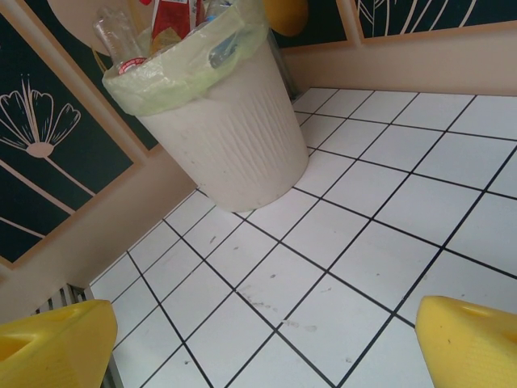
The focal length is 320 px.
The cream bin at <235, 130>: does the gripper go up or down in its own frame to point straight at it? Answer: down
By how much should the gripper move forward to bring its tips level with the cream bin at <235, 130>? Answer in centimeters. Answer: 39.6 cm
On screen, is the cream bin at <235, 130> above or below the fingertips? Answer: above
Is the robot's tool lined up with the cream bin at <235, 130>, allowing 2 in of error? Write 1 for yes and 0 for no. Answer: 0
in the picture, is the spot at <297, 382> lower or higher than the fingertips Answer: lower
